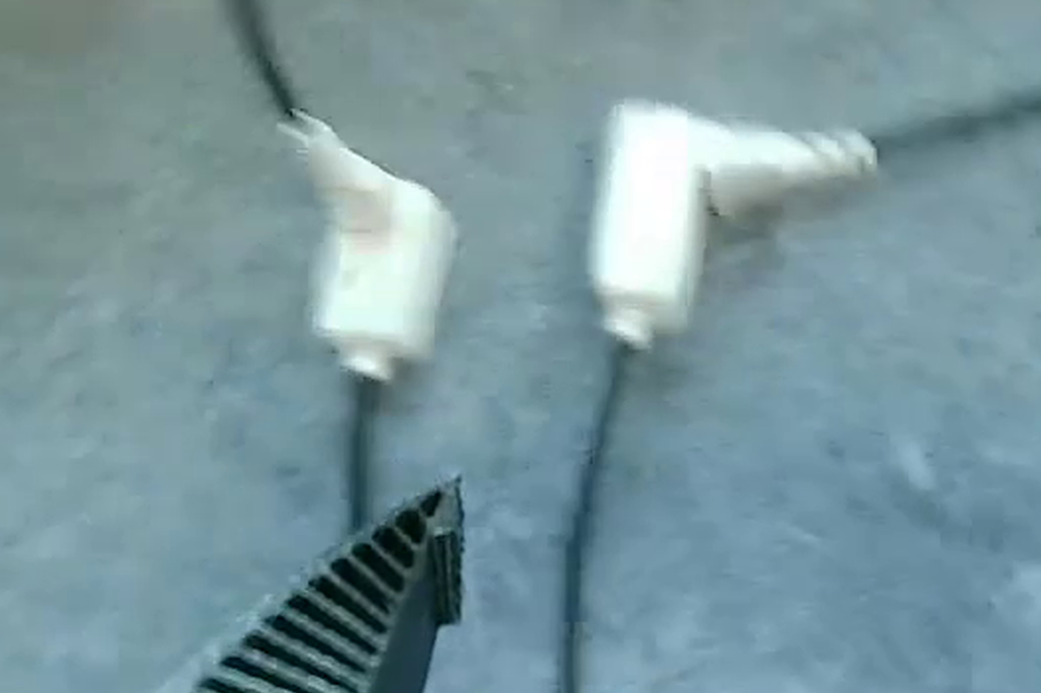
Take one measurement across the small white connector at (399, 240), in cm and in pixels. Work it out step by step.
Physical span ≈ 4.0 cm
Edges: (323, 252), (454, 232)
Span in the image = √((454 - 323)² + (252 - 232)²) = 133 px
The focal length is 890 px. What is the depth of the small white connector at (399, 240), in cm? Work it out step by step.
Depth = focal length × physical span / span in the image = 890 × 4.0 / 133 = 26.8 cm
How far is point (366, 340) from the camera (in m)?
0.245
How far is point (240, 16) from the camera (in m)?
0.336
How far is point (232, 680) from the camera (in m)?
0.091
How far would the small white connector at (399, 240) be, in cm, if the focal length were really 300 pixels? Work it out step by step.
Depth = focal length × physical span / span in the image = 300 × 4.0 / 133 = 9.0 cm
